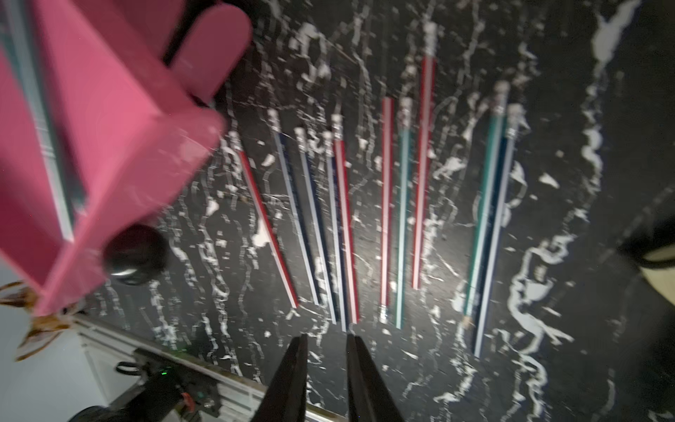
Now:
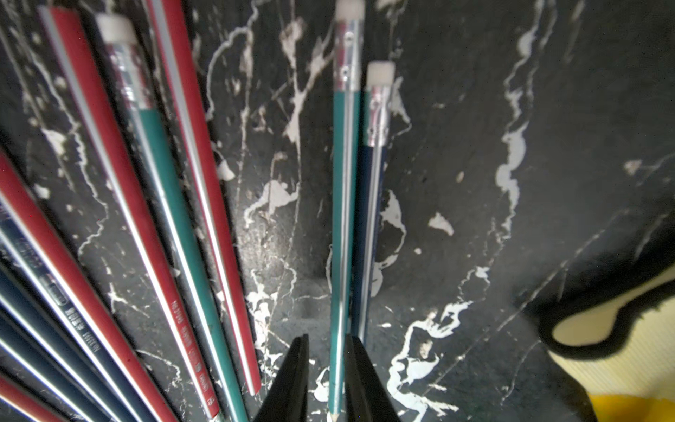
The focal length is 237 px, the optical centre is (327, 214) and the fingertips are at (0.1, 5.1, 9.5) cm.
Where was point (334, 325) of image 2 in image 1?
[476, 243]
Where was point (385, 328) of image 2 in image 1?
[510, 251]
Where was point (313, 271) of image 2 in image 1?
[466, 208]
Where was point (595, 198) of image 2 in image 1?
[659, 164]
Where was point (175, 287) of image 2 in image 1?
[389, 213]
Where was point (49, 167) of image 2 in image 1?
[355, 154]
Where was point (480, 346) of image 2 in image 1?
[587, 275]
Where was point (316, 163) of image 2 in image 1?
[477, 148]
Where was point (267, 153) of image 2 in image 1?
[452, 145]
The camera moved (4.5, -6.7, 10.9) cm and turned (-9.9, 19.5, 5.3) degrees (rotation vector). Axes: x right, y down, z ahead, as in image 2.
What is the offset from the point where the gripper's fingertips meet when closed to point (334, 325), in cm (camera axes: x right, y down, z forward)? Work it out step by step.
In image 1: (476, 243)
Lens distortion: small
Corrected for the turn = (476, 243) rotated by (9.9, -19.5, -5.3) degrees = (380, 192)
Disparity in y = 192 - 325 = -133 px
Pixels from centre = 192 - 214 = -22 px
Depth = (focal length * move down - pixels from centre * move ahead) / disparity = (237 * (-6.7) - (-22) * 10.9) / (-133) = (-1587.9 - (-239.8)) / (-133) = -1348.1 / (-133) = 10.1 cm
Right of the camera ≈ 0.3 cm
Down from the camera ≈ 4.5 cm
From the fingertips = (right, down, depth) - fingertips = (0.3, 4.5, 10.1) - (0.1, 5.1, 9.5) = (0.2, -0.6, 0.6) cm
Would closing now pinch that exact spot? maybe
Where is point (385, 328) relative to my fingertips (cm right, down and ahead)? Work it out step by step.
In image 1: (510, 251)
Lens distortion: small
Corrected for the turn = (510, 251) rotated by (9.9, -19.5, -5.3) degrees = (405, 196)
Disparity in y = 196 - 328 = -132 px
Pixels from centre = 196 - 214 = -18 px
Depth = (focal length * move down - pixels from centre * move ahead) / disparity = (237 * (-6.7) - (-18) * 10.9) / (-132) = (-1587.9 - (-196.2)) / (-132) = -1391.7 / (-132) = 10.5 cm
Right of the camera ≈ 2.6 cm
Down from the camera ≈ 4.7 cm
From the fingertips = (right, down, depth) - fingertips = (2.6, 4.7, 10.5) - (0.1, 5.1, 9.5) = (2.5, -0.4, 1.0) cm
Would closing now pinch that exact spot? maybe
